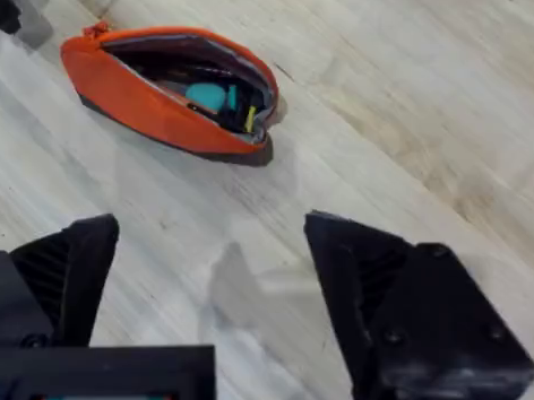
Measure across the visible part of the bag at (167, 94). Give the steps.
True size: about 11.3 cm
Opposite edges: (153, 139), (190, 28)
Size in the image = sqrt((190 - 153)^2 + (139 - 28)^2) = 117 px
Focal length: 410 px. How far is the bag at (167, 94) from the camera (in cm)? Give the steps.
Distance from the camera = focal length * true size / size in the image = 410 * 11.3 / 117 = 39.6 cm
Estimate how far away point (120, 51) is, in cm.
39.8
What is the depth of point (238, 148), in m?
0.376
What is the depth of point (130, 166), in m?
0.466
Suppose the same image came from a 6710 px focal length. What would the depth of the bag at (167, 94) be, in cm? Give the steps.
Distance from the camera = focal length * true size / size in the image = 6710 * 11.3 / 117 = 648.1 cm
